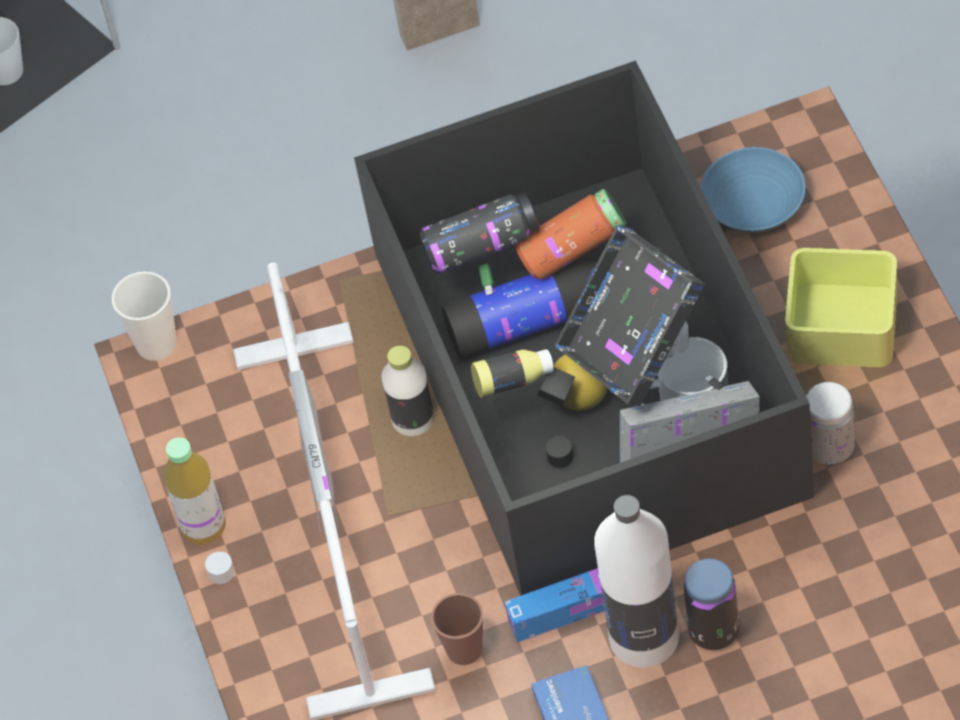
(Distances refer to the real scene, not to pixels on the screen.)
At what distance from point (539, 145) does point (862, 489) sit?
2.135 ft

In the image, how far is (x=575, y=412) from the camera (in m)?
4.462

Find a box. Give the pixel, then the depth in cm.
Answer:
[555, 606], 424.5 cm

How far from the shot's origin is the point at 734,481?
4.254m

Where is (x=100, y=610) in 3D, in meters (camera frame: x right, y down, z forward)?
(-0.599, 0.395, 5.335)

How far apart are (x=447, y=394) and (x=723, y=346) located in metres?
0.404

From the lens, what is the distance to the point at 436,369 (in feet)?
14.316

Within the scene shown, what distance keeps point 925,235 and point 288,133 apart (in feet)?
3.657

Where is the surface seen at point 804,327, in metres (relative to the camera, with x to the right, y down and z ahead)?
(0.423, -0.042, 4.411)

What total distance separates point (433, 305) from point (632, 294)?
0.400 meters

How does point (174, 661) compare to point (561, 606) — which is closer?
point (561, 606)

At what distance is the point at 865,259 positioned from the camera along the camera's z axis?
14.691 ft

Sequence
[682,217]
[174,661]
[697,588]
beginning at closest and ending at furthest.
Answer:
[697,588] < [682,217] < [174,661]

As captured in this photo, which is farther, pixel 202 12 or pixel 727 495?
pixel 202 12

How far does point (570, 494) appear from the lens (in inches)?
163.31

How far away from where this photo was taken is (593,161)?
15.197 feet

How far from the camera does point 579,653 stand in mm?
4258

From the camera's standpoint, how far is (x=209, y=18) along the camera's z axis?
6013 millimetres

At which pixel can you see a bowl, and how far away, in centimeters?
[753, 189], 463.8 centimeters
